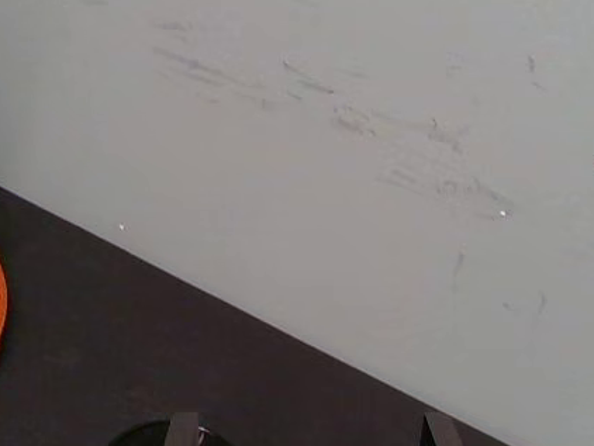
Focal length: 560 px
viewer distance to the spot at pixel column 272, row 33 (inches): 15.3
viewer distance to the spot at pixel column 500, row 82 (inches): 14.0
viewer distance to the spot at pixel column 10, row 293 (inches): 14.1
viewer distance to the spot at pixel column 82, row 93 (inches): 17.4
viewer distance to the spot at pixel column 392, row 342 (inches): 16.6
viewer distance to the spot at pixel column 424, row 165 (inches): 15.0
